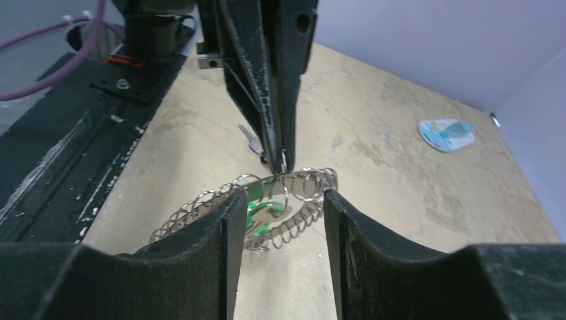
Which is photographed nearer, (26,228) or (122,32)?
(26,228)

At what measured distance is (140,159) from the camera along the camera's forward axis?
32.0 cm

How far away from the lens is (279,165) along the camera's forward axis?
0.543 feet

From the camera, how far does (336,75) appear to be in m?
0.575

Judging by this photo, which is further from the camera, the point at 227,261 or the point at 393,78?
the point at 393,78

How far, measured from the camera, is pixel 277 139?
162 millimetres

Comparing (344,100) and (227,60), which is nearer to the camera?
(227,60)

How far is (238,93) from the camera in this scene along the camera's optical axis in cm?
19.2

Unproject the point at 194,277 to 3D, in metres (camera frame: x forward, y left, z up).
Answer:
(0.065, 0.021, -0.026)

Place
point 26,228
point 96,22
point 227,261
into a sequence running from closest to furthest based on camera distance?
1. point 227,261
2. point 26,228
3. point 96,22

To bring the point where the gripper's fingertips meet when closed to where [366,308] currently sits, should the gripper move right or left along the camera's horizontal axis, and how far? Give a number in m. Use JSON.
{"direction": "right", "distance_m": 0.021}

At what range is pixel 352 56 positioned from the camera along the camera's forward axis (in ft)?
2.218

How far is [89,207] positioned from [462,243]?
47.1cm

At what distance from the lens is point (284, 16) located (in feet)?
0.473

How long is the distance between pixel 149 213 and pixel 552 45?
863 mm

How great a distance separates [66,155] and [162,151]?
0.091m

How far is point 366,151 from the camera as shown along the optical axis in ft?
1.530

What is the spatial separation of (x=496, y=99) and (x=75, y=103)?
90.2cm

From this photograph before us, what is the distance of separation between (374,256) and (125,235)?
0.270 metres

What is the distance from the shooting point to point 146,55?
38.8 centimetres

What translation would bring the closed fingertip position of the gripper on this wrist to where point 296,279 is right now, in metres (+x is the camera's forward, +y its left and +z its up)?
(0.151, -0.009, -0.104)

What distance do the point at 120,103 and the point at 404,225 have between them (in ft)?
1.313

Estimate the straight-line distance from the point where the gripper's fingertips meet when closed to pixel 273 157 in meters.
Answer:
0.025

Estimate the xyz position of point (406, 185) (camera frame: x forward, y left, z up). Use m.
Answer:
(0.450, -0.183, -0.033)

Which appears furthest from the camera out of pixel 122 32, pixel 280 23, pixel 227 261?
pixel 122 32

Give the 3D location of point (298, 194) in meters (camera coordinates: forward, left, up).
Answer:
(0.187, -0.006, -0.019)

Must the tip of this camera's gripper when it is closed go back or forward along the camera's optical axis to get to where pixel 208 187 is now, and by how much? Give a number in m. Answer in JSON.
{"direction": "forward", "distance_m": 0.180}
